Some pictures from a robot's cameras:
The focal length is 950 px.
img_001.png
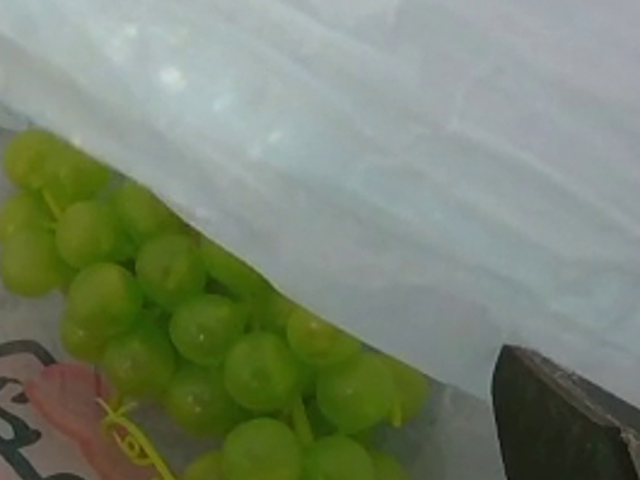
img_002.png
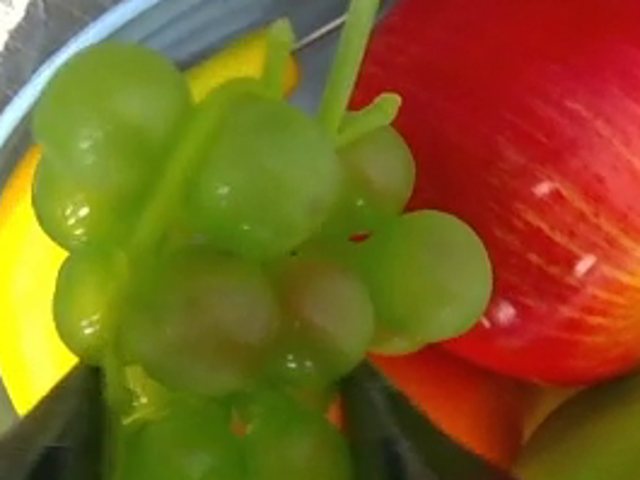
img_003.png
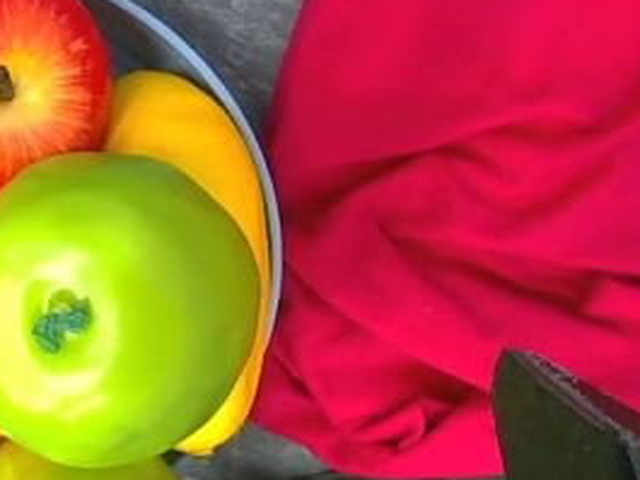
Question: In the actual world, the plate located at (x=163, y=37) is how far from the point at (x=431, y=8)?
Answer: 0.083 m

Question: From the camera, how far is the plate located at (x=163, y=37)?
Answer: 0.287 m

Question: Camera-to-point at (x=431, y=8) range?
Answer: 0.296 m

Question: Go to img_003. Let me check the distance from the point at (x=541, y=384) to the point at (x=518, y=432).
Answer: 0.013 m

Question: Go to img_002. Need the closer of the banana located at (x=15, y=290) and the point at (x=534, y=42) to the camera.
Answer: the point at (x=534, y=42)

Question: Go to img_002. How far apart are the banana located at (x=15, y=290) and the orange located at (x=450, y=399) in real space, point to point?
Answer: 0.090 m

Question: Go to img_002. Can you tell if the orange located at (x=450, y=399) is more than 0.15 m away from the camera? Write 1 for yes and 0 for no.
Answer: 1

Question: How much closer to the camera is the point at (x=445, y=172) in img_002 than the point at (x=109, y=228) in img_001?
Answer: 0.092 m

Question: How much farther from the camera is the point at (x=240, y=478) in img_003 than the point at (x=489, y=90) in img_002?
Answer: 0.214 m

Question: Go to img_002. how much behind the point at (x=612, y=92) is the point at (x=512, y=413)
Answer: 0.051 m

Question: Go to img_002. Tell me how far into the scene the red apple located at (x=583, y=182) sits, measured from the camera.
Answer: 0.143 m

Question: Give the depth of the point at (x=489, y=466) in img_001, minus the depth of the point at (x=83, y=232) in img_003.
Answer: 0.045 m

